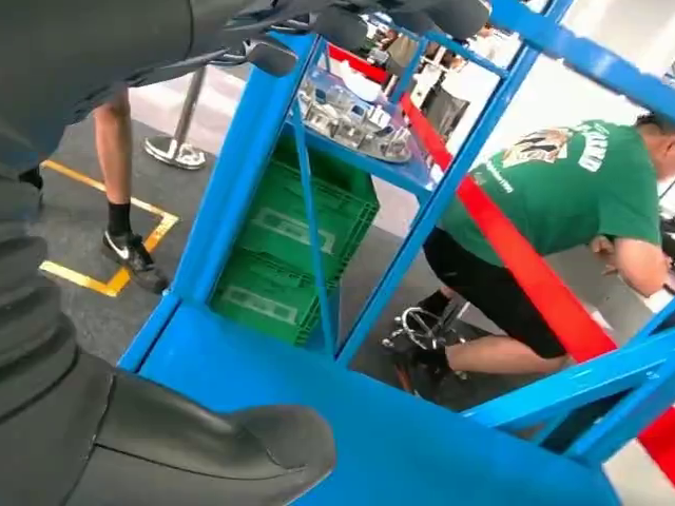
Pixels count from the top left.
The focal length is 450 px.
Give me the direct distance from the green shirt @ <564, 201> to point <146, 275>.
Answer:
The green shirt @ <564, 201> and point <146, 275> are 3.9 ft apart.
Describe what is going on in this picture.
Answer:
A dark robotic hand is in the foreground near a blue metal rack in a busy indoor space. Beyond the rack, a person in a green top is bending down, and another person's leg is visible on the left. Red barrier belts cross the scene, and there are more people and objects in the background.
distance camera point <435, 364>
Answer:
The distance from the camera to point <435, 364> comes out to 5.1 ft.
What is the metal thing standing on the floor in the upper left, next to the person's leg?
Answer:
It is a metal post with a round base, like a barrier stand.
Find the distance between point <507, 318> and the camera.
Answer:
The range from the camera to point <507, 318> is 4.1 ft.
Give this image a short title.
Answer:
Robot hand beside a blue rack
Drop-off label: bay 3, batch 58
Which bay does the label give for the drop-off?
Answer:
Bay 3
